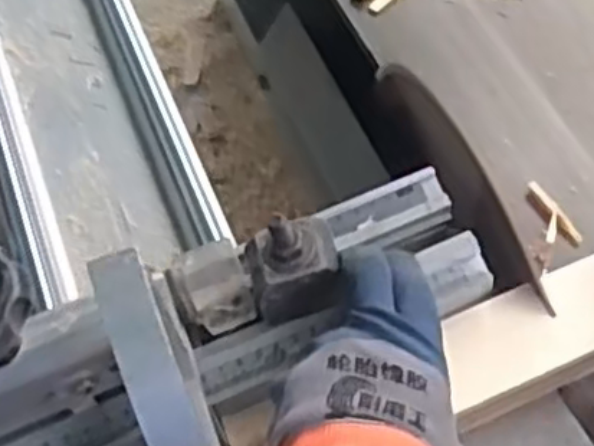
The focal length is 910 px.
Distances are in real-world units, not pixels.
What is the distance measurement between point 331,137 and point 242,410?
0.27 metres

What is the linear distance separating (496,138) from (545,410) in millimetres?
192

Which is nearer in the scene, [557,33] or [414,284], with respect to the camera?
[414,284]

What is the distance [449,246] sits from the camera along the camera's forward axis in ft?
1.58

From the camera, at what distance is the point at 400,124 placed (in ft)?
2.09

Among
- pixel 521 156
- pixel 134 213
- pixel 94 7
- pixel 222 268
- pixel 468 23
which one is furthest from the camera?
pixel 94 7

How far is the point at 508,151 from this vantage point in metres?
0.58

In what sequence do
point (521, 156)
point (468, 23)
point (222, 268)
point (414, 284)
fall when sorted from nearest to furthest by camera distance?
point (414, 284), point (222, 268), point (521, 156), point (468, 23)

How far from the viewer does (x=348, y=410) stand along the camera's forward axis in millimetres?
388

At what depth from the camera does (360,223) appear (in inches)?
19.56

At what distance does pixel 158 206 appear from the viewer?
731 millimetres

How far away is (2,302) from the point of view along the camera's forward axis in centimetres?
38.7

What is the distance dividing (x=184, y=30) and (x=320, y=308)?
543 mm

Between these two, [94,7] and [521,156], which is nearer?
[521,156]

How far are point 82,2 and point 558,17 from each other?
18.05 inches

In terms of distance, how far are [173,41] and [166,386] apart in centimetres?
65.0

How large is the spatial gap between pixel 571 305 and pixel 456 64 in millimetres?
219

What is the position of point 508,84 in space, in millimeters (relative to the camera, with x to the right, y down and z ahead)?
(146, -96, 615)

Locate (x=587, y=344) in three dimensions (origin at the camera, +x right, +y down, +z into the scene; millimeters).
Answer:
(154, 64, 467)

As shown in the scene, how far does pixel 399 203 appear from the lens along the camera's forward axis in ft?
1.65

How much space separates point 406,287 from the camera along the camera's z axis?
0.43 metres

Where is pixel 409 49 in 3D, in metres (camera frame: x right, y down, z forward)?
(0.081, -0.124, 0.647)
